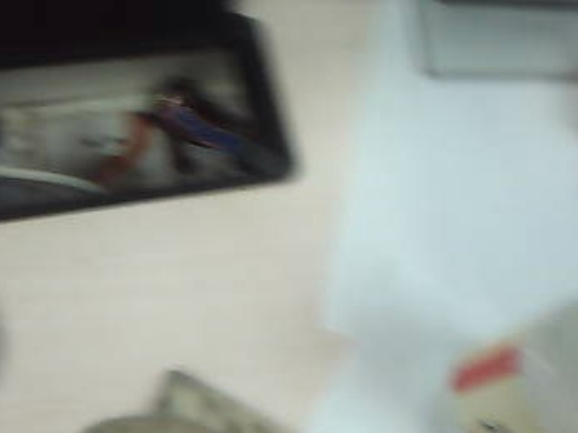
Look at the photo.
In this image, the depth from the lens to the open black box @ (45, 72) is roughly 18.2 in.
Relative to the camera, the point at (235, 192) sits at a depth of 17.7 in.
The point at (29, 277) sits 16.1 in from the camera.
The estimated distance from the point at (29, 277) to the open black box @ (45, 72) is 5.2 in.
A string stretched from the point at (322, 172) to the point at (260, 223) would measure 2.1 in.
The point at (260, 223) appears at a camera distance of 17.5 in.
